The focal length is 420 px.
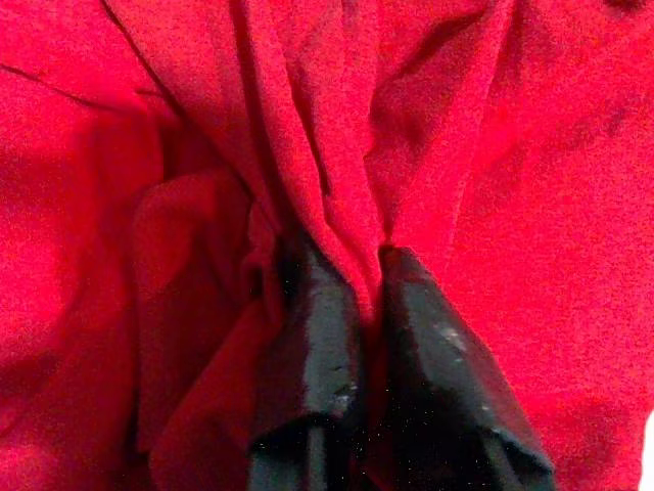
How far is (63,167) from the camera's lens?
10.4cm

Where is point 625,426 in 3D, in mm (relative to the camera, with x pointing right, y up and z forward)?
(61, -38, 83)

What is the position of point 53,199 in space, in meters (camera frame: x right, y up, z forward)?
(-0.067, 0.009, 0.101)

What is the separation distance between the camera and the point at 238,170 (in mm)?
96

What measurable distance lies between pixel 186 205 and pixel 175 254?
0.48 inches

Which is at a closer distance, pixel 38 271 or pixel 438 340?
pixel 438 340

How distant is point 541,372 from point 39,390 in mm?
107

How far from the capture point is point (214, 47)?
106mm

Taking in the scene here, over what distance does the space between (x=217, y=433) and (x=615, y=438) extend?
78 millimetres

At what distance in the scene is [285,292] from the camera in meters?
0.080

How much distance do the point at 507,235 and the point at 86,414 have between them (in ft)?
0.334

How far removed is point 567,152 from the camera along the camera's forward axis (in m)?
0.103

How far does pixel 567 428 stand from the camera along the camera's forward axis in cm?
8.2

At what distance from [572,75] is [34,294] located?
0.458 feet

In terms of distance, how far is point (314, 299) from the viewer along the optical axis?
0.216 ft

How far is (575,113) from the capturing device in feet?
0.341

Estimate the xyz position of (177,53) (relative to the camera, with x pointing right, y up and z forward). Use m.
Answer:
(-0.039, 0.048, 0.108)

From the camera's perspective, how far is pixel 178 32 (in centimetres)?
10.9

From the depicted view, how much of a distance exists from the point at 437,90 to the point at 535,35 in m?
0.030

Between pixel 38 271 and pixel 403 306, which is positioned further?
pixel 38 271
